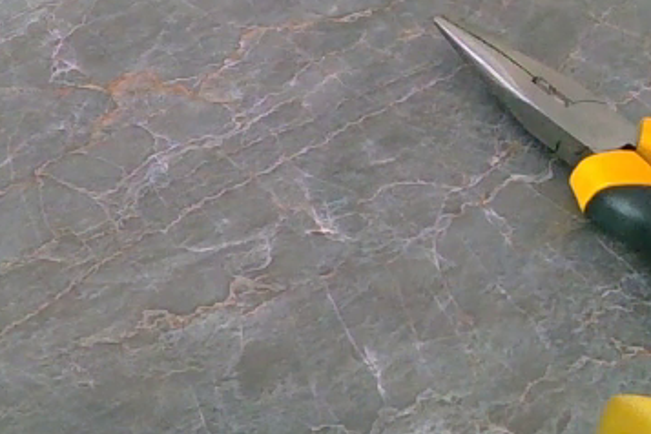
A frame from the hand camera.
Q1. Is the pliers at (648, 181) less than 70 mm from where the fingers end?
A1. No.

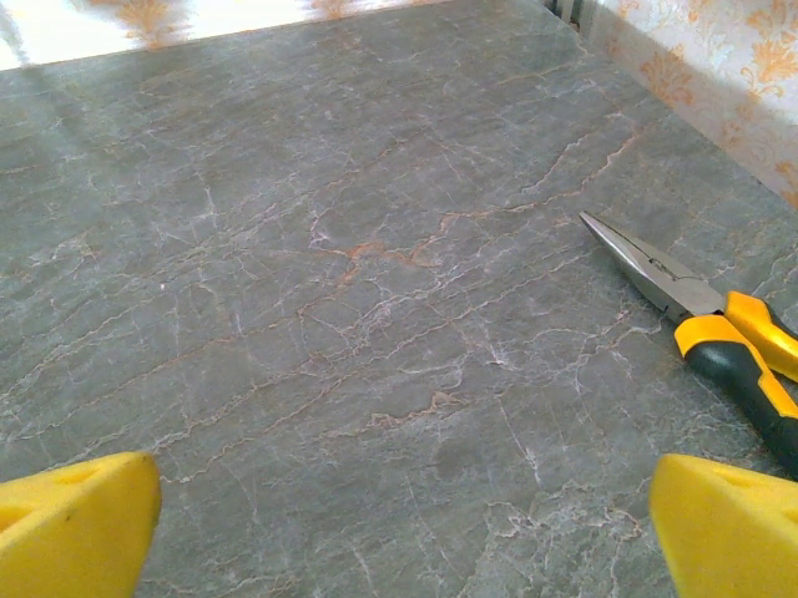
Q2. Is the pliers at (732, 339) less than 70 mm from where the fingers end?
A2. No.

